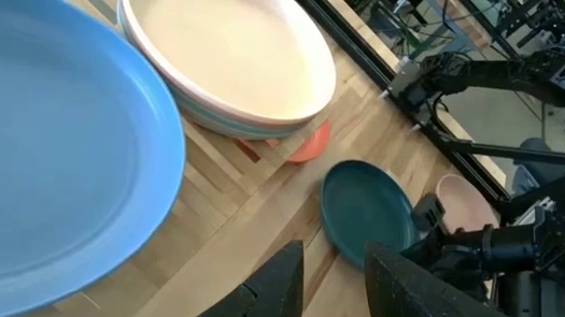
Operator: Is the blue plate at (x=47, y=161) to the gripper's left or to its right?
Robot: left
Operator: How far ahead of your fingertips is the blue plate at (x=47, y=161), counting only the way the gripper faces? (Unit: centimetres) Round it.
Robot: 9
